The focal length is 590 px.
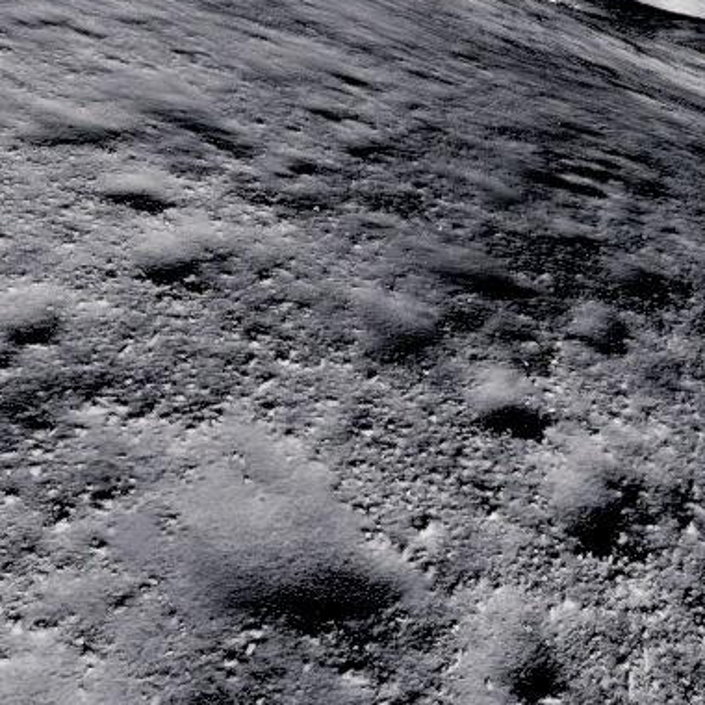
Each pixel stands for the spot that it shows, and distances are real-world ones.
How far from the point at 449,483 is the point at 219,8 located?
10009 millimetres

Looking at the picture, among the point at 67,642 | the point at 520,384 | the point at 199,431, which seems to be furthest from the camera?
the point at 520,384

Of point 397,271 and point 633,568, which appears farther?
point 397,271

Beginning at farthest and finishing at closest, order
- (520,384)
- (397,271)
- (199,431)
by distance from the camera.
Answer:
(397,271)
(520,384)
(199,431)

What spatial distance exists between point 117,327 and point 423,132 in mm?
6855

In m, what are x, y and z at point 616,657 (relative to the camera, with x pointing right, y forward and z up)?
(1.71, 4.08, -1.99)

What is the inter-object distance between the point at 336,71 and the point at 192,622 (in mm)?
9609

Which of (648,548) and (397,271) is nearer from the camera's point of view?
(648,548)

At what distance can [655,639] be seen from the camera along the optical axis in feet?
14.0

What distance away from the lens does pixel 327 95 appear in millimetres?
9405

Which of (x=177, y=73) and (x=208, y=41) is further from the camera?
(x=208, y=41)

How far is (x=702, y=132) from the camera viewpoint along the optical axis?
55.7 feet

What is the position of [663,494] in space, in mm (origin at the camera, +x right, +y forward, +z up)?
(2577, 5215, -1178)

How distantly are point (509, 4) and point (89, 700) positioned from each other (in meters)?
28.4

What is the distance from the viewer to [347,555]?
12.9 ft

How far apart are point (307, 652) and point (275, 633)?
0.68 ft

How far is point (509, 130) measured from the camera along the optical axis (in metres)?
11.2

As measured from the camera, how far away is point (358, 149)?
8.38 meters

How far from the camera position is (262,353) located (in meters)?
4.89

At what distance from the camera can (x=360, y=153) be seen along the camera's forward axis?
831 centimetres

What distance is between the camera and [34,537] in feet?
10.9

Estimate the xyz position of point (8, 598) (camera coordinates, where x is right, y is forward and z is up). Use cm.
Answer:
(-184, 308, -131)

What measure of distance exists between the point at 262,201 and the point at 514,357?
3.16 meters
